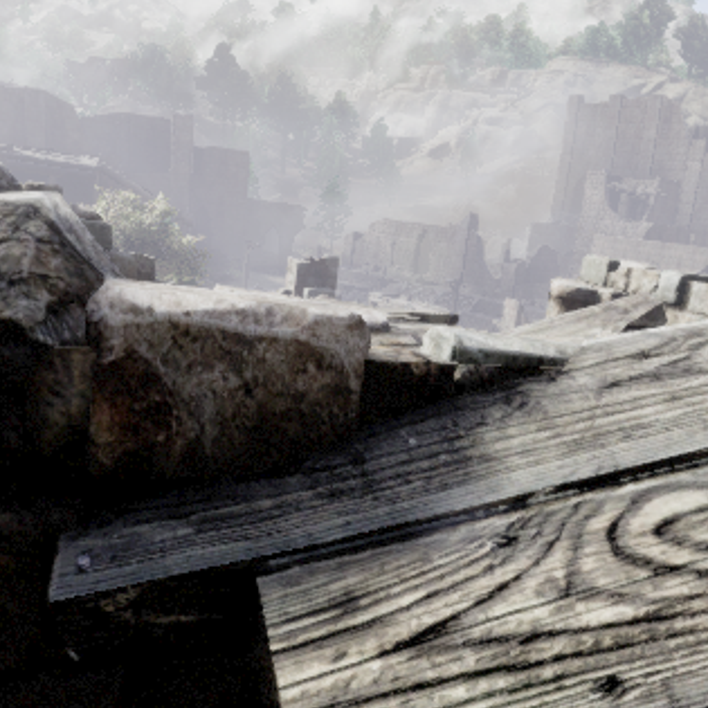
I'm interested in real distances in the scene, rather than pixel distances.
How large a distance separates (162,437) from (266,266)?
72.3m

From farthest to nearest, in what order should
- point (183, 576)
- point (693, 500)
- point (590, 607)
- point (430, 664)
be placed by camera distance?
point (693, 500), point (183, 576), point (590, 607), point (430, 664)

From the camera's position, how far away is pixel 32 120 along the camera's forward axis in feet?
184

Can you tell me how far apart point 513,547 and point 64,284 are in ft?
3.56

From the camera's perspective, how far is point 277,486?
65.4 inches

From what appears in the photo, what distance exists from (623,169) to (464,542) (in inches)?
2960

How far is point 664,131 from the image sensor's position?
65.8 m

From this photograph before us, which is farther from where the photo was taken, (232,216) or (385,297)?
(232,216)

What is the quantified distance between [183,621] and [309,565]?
0.28 meters

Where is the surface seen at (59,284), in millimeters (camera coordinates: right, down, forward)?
(-599, -142, 1582)

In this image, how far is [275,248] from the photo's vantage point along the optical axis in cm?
7888

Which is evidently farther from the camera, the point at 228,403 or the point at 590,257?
the point at 590,257

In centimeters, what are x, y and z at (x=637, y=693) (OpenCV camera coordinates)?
(47, 57, 114)

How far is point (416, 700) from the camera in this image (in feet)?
3.81

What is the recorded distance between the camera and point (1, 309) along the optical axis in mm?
1519

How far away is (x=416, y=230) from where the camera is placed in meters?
63.9

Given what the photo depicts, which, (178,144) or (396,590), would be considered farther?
(178,144)

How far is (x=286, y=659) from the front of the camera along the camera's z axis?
1252 mm

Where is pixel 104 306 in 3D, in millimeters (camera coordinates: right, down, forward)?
(-502, -94, 1554)

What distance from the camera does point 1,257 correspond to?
1.56 m

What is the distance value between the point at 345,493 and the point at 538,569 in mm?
462

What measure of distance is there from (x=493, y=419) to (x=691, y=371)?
64 cm

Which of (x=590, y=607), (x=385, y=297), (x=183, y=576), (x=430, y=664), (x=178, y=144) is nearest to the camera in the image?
(x=430, y=664)
